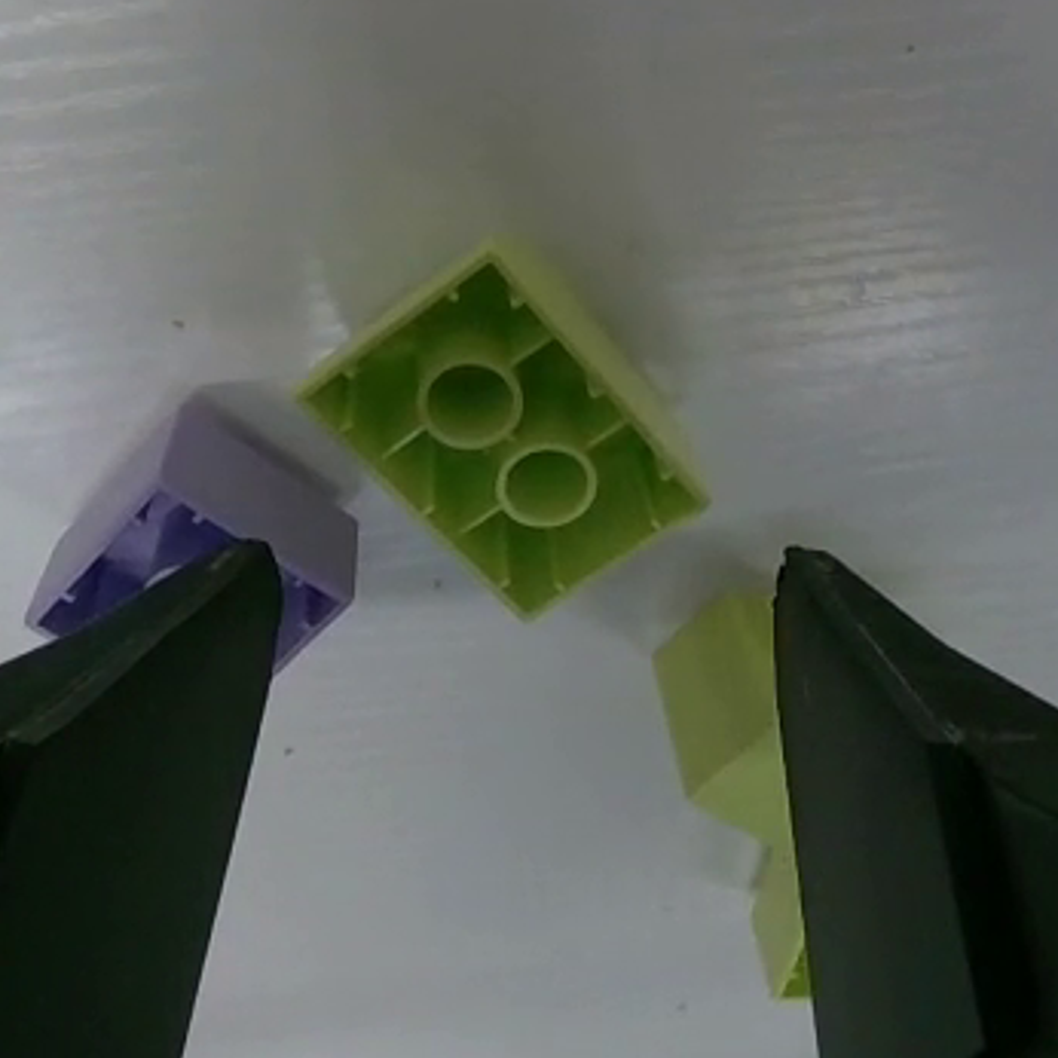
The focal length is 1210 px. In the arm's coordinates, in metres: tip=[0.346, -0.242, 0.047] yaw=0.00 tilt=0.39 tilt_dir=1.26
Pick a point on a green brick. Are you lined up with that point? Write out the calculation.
Green brick: at (487, 399)
Where the gripper would land: (497, 523)
Gap right in the picture ~ -0.001 m
Gap up in the picture ~ 0.018 m
Picture right, in the arm's axes = (cos(yaw), sin(yaw)) = (cos(0.00), sin(0.00)) = (1.000, 0.000)
Picture up, in the arm's axes = (-sin(yaw), cos(yaw)) = (0.000, 1.000)
Move = gap right * picture right + gap up * picture up = -0.001 * (1.000, 0.000) + 0.018 * (0.000, 1.000) = (-0.001, 0.018) m
Target = tip + move = (0.346, -0.242) + (-0.001, 0.018) = (0.345, -0.224) m
Distance to move = sqrt((-0.001)**2 + 0.018**2) = 0.018 m
Lined up (within 0.02 m)? 0.018 < 0.02, so yes
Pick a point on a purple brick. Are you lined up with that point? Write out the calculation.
Purple brick: at (203, 490)
Where the gripper would land: (497, 523)
Gap right in the picture ~ -0.037 m
Gap up in the picture ~ 0.007 m
Picture right, in the arm's axes = (cos(yaw), sin(yaw)) = (cos(0.00), sin(0.00)) = (1.000, 0.000)
Picture up, in the arm's axes = (-sin(yaw), cos(yaw)) = (0.000, 1.000)
Move = gap right * picture right + gap up * picture up = -0.037 * (1.000, 0.000) + 0.007 * (0.000, 1.000) = (-0.037, 0.007) m
Target = tip + move = (0.346, -0.242) + (-0.037, 0.007) = (0.309, -0.235) m
Distance to move = sqrt((-0.037)**2 + 0.007**2) = 0.038 m
Lined up (within 0.02 m)? 0.038 >= 0.02, so no
